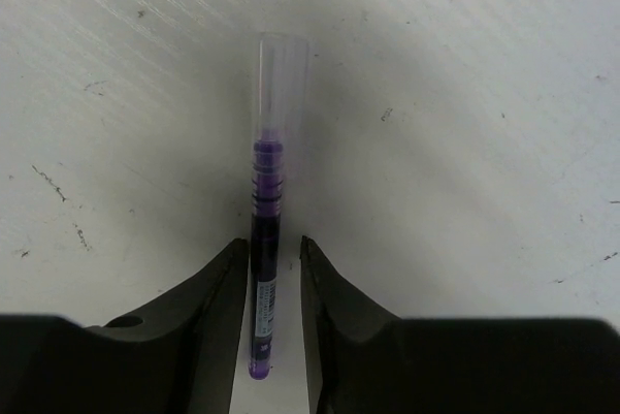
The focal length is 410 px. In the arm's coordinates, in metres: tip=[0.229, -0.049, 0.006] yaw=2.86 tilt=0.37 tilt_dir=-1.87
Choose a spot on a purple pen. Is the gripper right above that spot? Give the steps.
Purple pen: pixel (266, 208)
Going straight down, the gripper lands at: (273, 247)
Gap right in the image ≈ -0.001 m
Gap up in the image ≈ 0.022 m
Image right, in the arm's axes = (cos(yaw), sin(yaw)) = (cos(2.86), sin(2.86)) = (-0.961, 0.278)
Image up, in the arm's axes = (-sin(yaw), cos(yaw)) = (-0.278, -0.961)
Move = gap right × image right + gap up × image up = -0.001 × (-0.961, 0.278) + 0.022 × (-0.278, -0.961) = (-0.005, -0.021) m
New position = tip + move = (0.229, -0.049) + (-0.005, -0.021) = (0.224, -0.070) m
Length of the move = √((-0.005)² + (-0.021)²) = 0.022 m
Lined up (within 0.02 m)? 0.022 ≥ 0.02, so no
